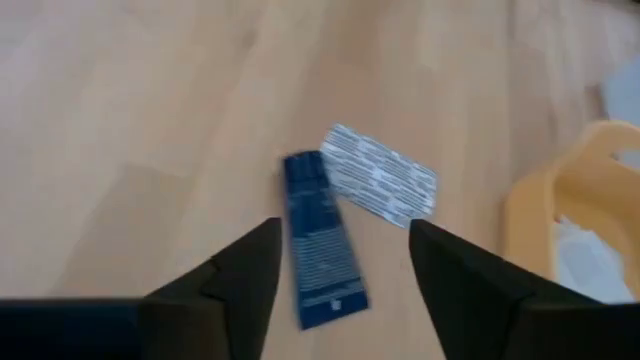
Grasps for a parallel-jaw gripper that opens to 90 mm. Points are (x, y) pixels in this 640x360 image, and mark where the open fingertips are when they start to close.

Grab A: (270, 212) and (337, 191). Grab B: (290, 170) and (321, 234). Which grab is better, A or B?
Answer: A

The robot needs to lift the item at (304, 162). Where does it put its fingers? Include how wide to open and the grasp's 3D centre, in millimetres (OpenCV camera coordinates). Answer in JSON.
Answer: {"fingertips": [[269, 250], [354, 224]], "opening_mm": 57, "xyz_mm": [-3, 37, 203]}

